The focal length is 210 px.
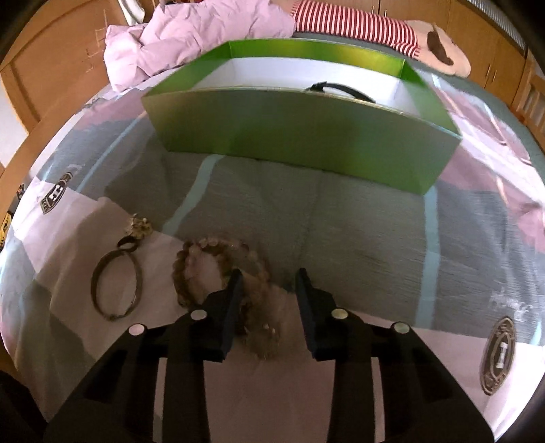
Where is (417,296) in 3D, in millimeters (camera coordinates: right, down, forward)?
(105, 53, 114)

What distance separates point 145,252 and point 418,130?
0.219 meters

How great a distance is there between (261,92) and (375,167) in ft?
0.339

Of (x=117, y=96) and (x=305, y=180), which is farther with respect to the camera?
(x=117, y=96)

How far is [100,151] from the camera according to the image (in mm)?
231

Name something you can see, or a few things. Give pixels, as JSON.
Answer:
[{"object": "beaded bracelet", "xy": [218, 270]}]

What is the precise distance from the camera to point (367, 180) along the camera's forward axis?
166 millimetres

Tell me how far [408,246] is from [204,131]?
0.634 ft

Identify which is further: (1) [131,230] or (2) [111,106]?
(2) [111,106]

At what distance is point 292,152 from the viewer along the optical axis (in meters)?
0.163

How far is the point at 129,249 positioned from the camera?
147 mm

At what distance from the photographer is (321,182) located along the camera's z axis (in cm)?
16.7

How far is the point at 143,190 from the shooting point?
17.7 centimetres

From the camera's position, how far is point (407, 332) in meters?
0.060

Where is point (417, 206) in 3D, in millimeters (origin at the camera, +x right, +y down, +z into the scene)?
(129, -14, 150)

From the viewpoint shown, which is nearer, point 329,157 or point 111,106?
point 329,157

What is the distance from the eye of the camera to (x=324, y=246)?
0.140 meters

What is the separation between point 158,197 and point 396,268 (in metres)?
0.203
